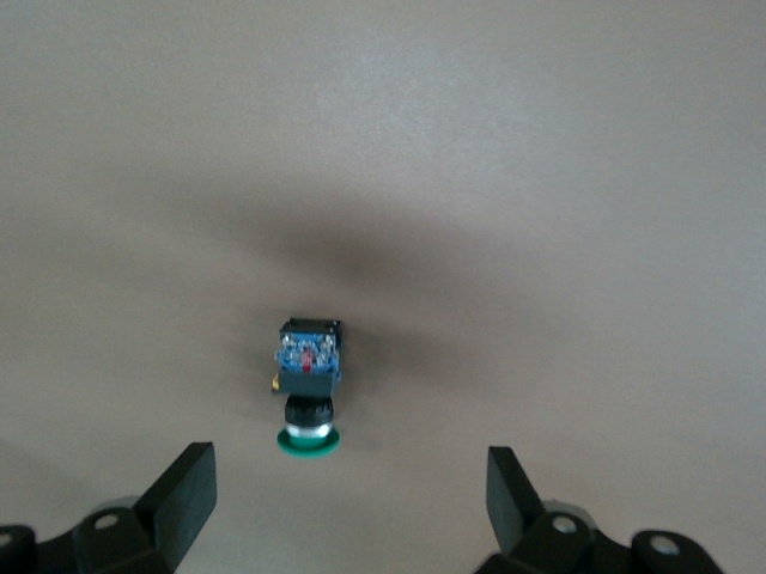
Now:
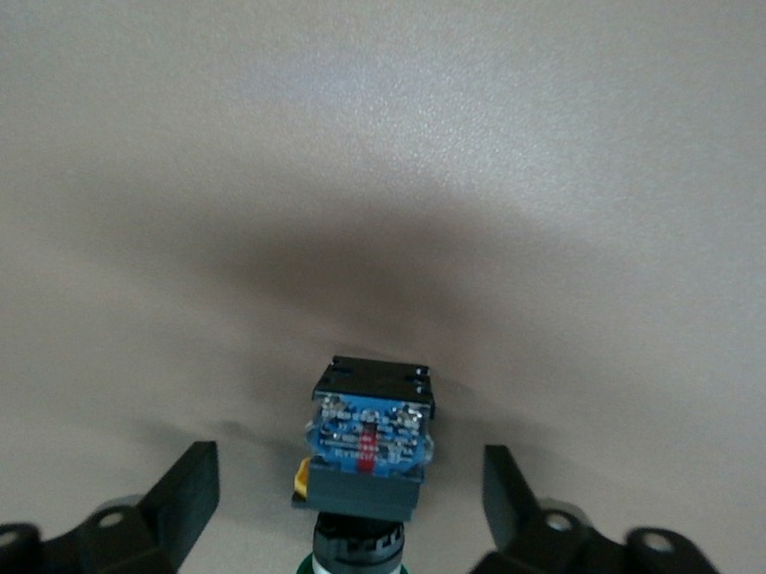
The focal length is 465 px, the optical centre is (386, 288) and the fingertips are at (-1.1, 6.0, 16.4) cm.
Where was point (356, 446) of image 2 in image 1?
[300, 359]
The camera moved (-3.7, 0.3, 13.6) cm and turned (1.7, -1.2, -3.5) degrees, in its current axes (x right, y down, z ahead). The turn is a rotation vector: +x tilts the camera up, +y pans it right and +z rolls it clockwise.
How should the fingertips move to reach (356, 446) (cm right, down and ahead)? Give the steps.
Match in image 1: (300, 359)
Lens distortion: small
With the camera's turn undone = (300, 359) rotated by (-1.7, 1.2, 3.5) degrees = (305, 368)
Shift in y = 368 - 446 = -78 px
Pixels from centre = 368 - 288 = 80 px
Depth = (focal length · move down - pixels from centre · move ahead) / shift = (465 · 0.3 - 80 · 13.6) / (-78) = (139.5 - 1088) / (-78) = -948.5 / (-78) = 12.2 cm
Right of the camera = (x - centre x) · depth / focal length = (356 - 386) · 12.2 / 465 = -0.8 cm
Down from the camera = (y - centre y) · depth / focal length = (446 - 288) · 12.2 / 465 = 4.1 cm
Offset = (right, down, depth) - fingertips = (-0.8, 4.1, 12.2) - (-1.1, 6.0, 16.4) = (0.3, -1.9, -4.2) cm
Between the fingers? no
